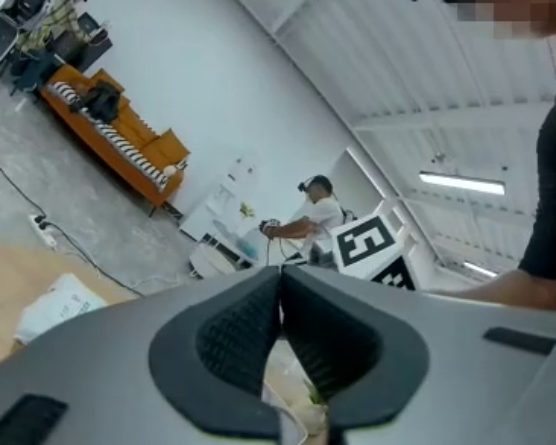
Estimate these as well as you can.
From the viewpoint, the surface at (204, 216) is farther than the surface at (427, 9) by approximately 1.59 meters.
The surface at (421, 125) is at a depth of 2.19 meters.
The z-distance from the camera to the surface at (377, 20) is 1.52 meters.
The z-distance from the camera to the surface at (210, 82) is 2.49 meters.
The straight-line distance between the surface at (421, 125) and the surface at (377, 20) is 1.27 meters.
